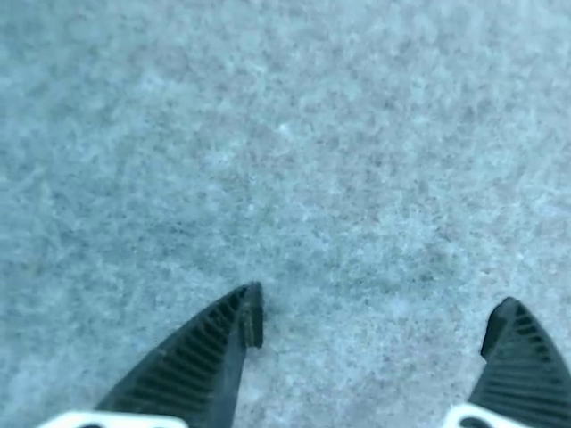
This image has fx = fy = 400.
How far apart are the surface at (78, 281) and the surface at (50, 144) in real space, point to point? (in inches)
1.5 in

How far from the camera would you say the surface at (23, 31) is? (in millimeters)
106 mm

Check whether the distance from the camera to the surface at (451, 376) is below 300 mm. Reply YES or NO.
YES

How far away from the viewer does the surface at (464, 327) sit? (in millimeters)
128 mm

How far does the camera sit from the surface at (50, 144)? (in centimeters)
10.8 cm

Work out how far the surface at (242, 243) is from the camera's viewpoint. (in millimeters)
117 mm

